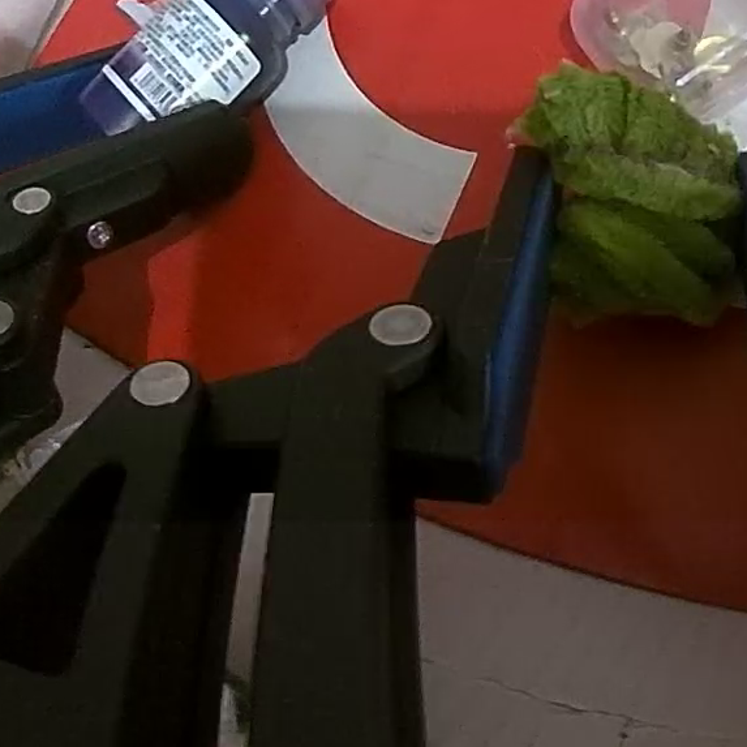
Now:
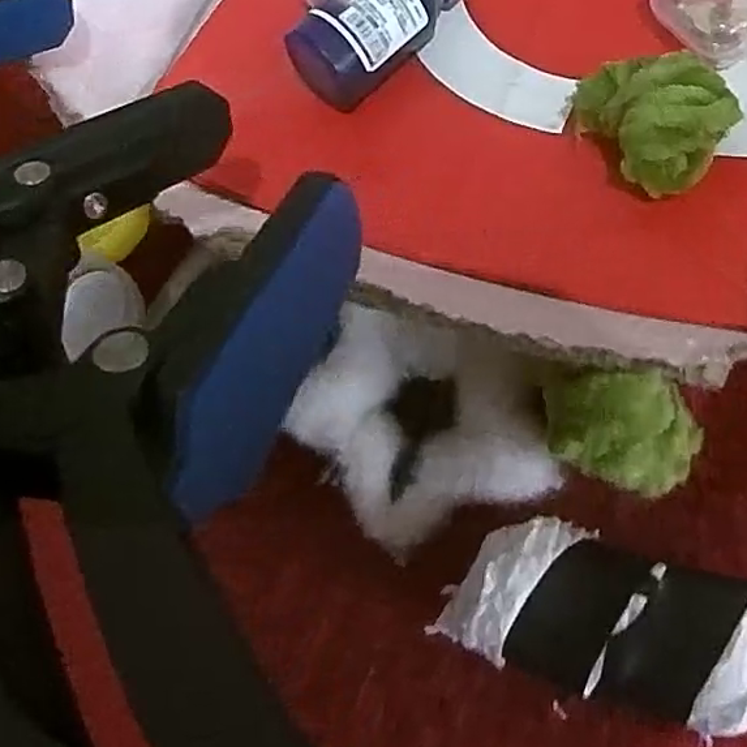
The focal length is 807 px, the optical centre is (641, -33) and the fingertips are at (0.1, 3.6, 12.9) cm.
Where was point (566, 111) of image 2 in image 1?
[449, 206]
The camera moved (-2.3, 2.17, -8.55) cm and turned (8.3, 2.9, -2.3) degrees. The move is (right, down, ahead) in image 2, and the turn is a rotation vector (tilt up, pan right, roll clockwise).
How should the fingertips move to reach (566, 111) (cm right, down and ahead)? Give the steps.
Match in image 1: (449, 206)
Lens distortion: significant, but it mostly cancels in the depth
Without the rotation = (449, 206) rotated by (-8.3, -2.9, 2.3) degrees = (380, 335)
Shift in y = 335 - 111 = 224 px
Pixels from centre = 335 - (-33) = 368 px
Depth = (focal length * move down - pixels from centre * move ahead) / shift = (807 * 2.17 - 368 * (-8.55)) / 224 = (1751.19 - (-3146.4)) / 224 = 4897.59 / 224 = 21.9 cm
Right of the camera = (x - centre x) * depth / focal length = (566 - 641) * 21.9 / 807 = -2.0 cm
Down from the camera = (y - centre y) * depth / focal length = (111 - (-33)) * 21.9 / 807 = 3.9 cm
From the fingertips = (right, down, depth) - fingertips = (-2.0, 3.9, 21.9) - (0.1, 3.6, 12.9) = (-2.1, 0.3, 9.0) cm
Between the fingers? no
